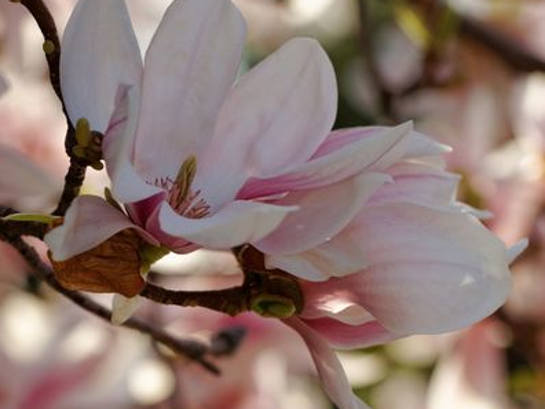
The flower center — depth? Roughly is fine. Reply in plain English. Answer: Estimated at 0.72 metres.
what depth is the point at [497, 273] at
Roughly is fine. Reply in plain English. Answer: Maybe 0.71 metres.
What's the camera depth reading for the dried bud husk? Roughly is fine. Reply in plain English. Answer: About 0.71 metres from the camera.
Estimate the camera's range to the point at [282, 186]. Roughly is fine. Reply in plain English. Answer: Somewhere near 0.71 metres.
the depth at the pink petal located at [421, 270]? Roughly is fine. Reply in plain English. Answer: Somewhere near 0.71 metres.
